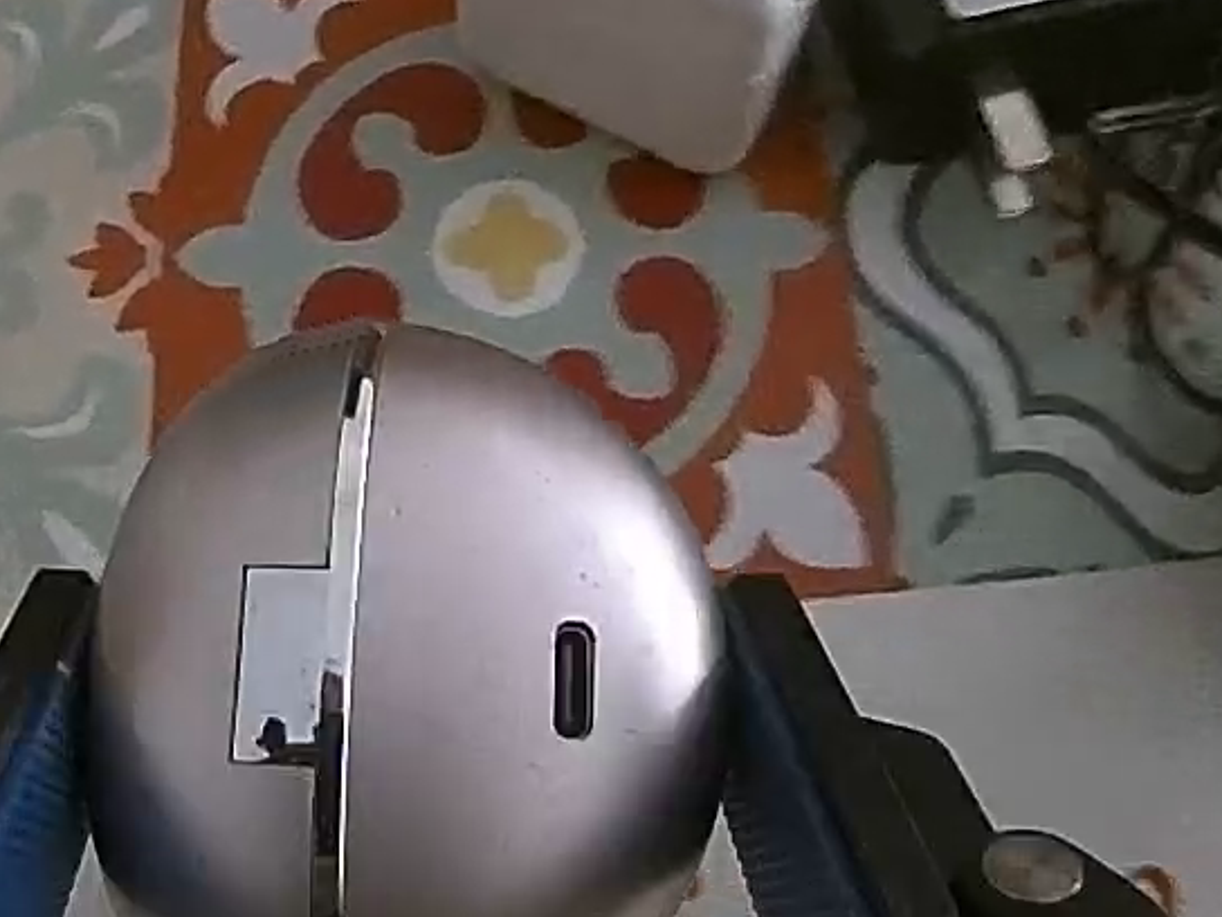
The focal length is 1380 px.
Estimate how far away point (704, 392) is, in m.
0.174
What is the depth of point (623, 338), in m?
0.178
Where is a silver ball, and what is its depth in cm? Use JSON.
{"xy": [403, 702], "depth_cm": 9.4}
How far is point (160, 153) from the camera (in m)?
0.194
